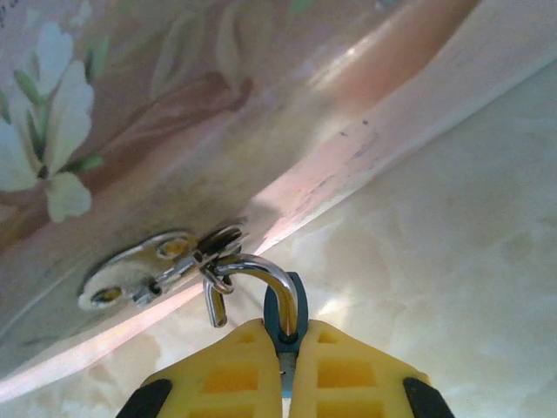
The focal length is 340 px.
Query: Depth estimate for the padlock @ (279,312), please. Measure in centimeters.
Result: About 8.5 centimetres.
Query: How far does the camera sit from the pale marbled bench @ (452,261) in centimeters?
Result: 10.8 centimetres from the camera.
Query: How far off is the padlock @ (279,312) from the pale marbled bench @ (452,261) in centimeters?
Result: 6.0 centimetres
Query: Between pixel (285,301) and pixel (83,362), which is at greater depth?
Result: Pixel (83,362) is the more distant one.
